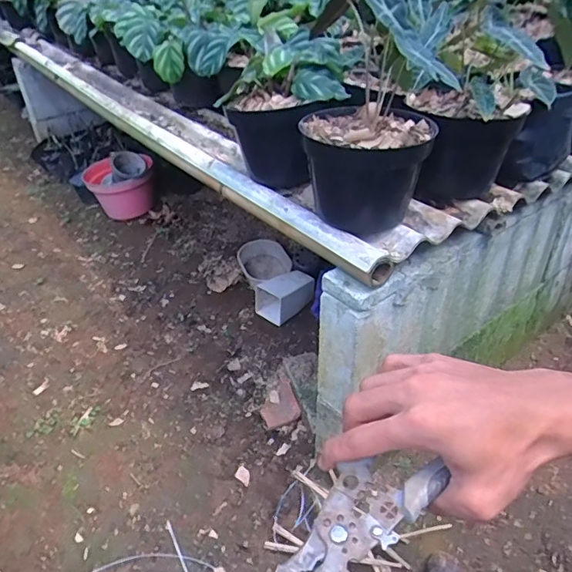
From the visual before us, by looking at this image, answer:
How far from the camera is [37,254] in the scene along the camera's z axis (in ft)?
4.947

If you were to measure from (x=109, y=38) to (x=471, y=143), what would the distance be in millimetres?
1157

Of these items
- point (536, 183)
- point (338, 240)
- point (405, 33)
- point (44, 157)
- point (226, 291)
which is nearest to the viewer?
point (405, 33)

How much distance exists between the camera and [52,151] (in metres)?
1.922

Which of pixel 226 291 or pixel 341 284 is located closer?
pixel 341 284

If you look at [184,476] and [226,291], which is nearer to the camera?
[184,476]

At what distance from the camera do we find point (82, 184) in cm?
168.7

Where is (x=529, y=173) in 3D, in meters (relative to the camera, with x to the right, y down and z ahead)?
(0.395, -0.182, 0.800)

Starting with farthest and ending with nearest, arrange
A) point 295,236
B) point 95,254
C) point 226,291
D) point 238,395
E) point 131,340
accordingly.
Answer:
point 95,254 → point 226,291 → point 131,340 → point 238,395 → point 295,236

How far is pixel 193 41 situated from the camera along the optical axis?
1071 mm

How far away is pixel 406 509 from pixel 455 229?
469 millimetres

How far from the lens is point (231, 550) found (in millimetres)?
789

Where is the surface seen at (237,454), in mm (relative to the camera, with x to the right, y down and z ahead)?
(-91, 317, 925)

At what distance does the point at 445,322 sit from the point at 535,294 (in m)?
0.312

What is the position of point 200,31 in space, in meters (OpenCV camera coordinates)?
(-0.187, -0.553, 1.072)

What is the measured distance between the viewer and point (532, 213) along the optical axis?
82.6 centimetres

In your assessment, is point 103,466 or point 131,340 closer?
point 103,466

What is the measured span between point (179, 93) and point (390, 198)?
0.740 metres

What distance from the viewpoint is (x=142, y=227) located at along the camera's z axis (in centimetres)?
158.9

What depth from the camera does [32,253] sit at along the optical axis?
1518 millimetres

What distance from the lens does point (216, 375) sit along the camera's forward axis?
108.8 centimetres

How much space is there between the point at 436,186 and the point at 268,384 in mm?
518

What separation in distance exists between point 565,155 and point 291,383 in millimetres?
640
